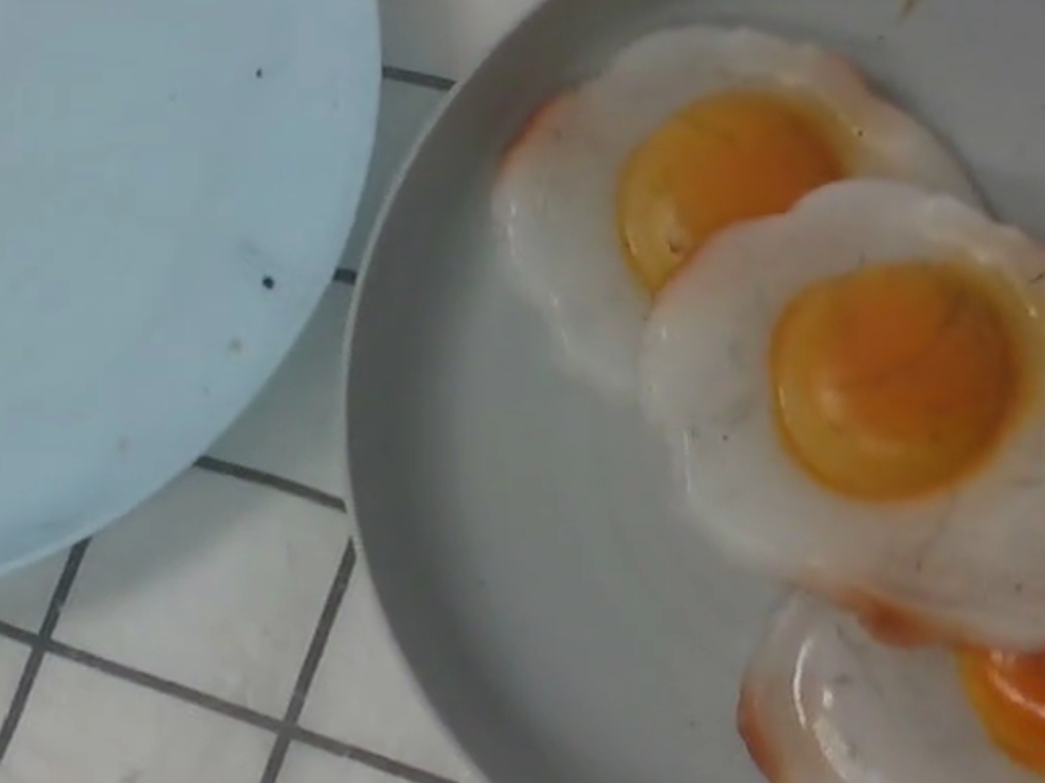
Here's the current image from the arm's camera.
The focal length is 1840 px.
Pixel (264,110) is 0.0 inches above the table.
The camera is 12.1 inches above the table.
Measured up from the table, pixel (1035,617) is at 0.8 inches.
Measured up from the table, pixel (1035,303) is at 0.7 inches.
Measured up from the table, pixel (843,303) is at 0.9 inches.
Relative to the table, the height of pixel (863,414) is 0.9 inches.
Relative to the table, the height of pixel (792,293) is 0.8 inches.
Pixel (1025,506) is 0.8 inches above the table.
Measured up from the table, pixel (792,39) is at 0.0 inches.
